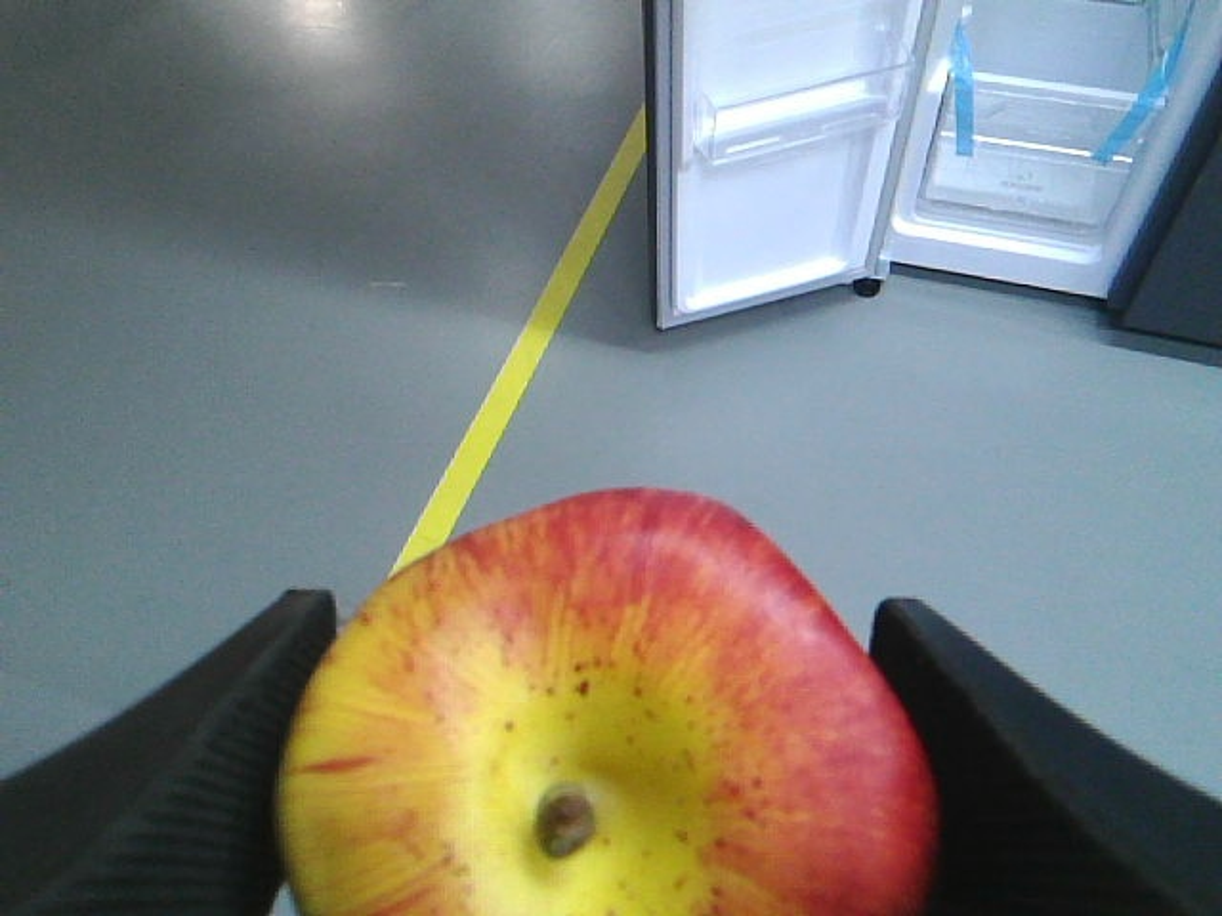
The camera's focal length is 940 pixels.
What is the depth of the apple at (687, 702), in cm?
9.9
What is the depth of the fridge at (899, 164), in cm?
133.9
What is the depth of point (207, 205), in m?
1.893
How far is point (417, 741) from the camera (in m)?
0.095
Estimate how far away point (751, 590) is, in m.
0.103
